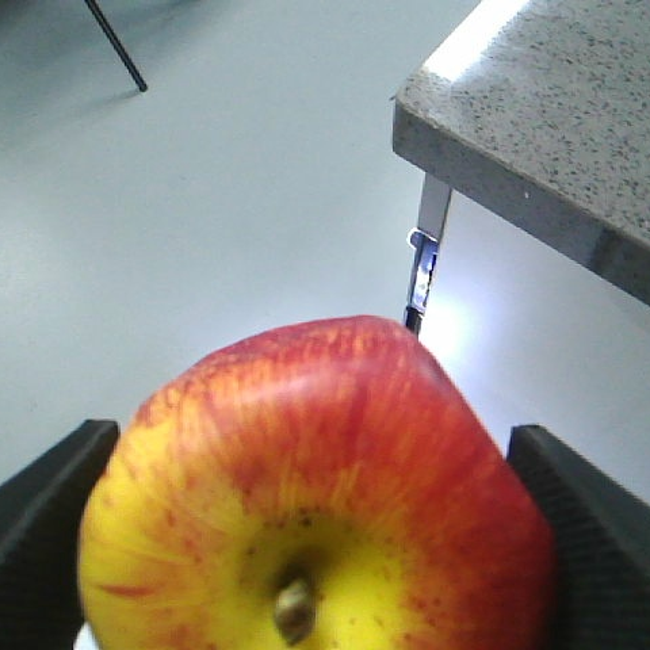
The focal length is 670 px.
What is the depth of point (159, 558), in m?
0.084
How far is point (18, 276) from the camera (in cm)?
130.5
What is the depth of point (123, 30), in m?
1.570
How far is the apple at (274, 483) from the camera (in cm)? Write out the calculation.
Real size ≈ 5.7 cm
Endpoints: (99, 483), (519, 483)
Size in pixels = 519 − 99 = 420 px
Depth = focal length × real size / size in pixels = 670 × 5.7 / 420 = 9.1 cm
